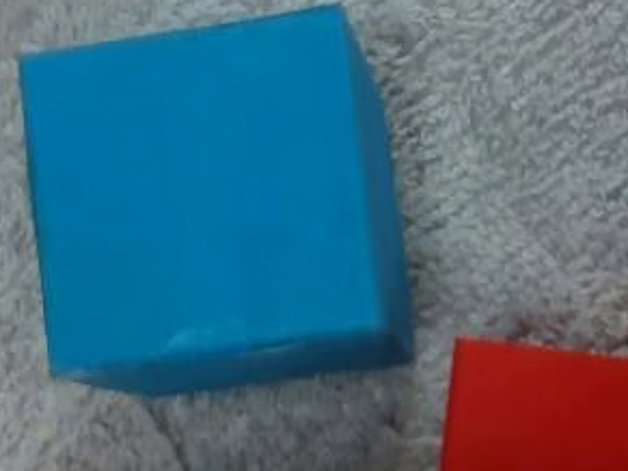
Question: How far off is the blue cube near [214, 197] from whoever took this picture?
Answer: 14.8 cm

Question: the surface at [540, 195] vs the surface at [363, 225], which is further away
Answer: The surface at [540, 195]

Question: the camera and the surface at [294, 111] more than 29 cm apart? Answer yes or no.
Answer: No

